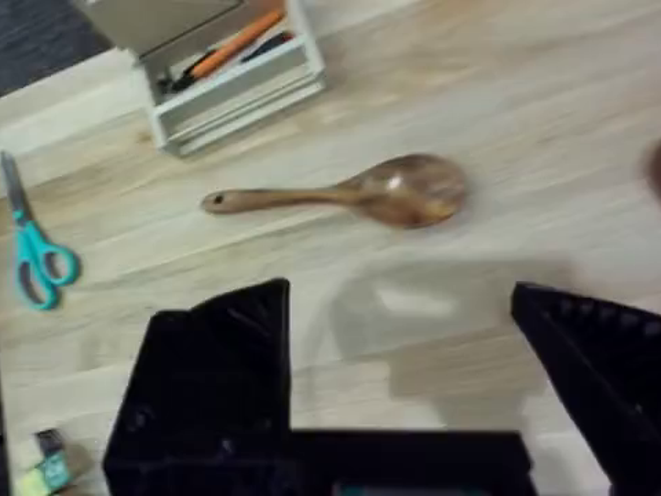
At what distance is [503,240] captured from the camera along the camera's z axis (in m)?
0.452

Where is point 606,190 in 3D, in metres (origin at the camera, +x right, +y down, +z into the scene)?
(0.229, -0.048, 0.439)

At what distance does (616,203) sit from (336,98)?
0.265 meters

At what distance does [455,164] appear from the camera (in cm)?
46.9

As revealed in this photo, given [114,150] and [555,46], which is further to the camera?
[114,150]

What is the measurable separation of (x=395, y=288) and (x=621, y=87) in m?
0.255

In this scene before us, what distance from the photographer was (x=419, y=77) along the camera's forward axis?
0.490 metres

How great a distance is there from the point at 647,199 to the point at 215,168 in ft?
1.298

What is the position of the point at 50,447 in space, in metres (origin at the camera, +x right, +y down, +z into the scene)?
(-0.303, 0.215, 0.517)

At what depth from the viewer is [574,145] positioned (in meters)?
0.450

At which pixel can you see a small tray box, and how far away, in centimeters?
[226, 69], 53.8 centimeters

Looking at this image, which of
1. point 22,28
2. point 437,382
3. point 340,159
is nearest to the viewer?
point 437,382

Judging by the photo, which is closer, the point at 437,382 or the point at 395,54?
the point at 437,382

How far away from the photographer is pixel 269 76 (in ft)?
1.700

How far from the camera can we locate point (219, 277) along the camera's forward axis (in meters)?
0.511

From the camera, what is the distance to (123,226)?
54.7 centimetres

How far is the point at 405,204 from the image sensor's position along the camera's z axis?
458 mm

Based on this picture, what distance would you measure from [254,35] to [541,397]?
0.446 meters
